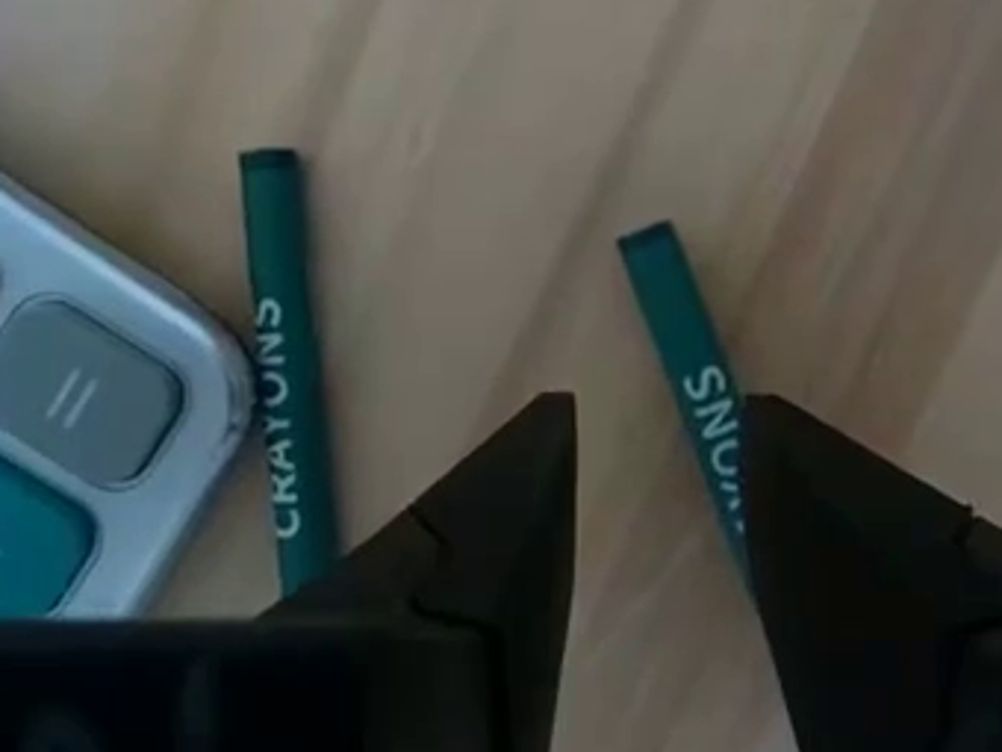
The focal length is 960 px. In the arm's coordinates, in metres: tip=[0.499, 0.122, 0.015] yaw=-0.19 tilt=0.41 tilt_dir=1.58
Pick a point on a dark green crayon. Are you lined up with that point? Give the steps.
Dark green crayon: at (691, 393)
Spot straight below the gripper: (675, 433)
Error right in the picture ≈ 0.002 m
Error up in the picture ≈ 0.006 m
Picture right, in the arm's axes = (cos(yaw), sin(yaw)) = (cos(-0.19), sin(-0.19)) = (0.982, -0.189)
Picture up, in the arm's axes = (-sin(yaw), cos(yaw)) = (0.189, 0.982)
Move = error right × picture right + error up × picture up = 0.002 × (0.982, -0.189) + 0.006 × (0.189, 0.982) = (0.003, 0.006) m
Goal = tip + move = (0.499, 0.122) + (0.003, 0.006) = (0.502, 0.128) m
Distance to move = √(0.003² + 0.006²) = 0.007 m
Lined up (within 0.02 m)? 0.007 < 0.02, so yes
